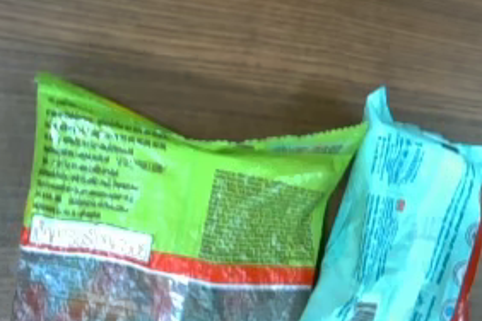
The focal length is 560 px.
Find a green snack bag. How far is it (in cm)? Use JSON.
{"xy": [171, 226], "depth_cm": 22.9}
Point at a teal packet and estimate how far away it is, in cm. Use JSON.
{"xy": [385, 296], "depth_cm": 24.8}
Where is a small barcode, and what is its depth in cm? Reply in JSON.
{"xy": [361, 320], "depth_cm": 24.6}
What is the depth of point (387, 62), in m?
0.284
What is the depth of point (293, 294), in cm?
24.7
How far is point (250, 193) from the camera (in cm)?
23.7
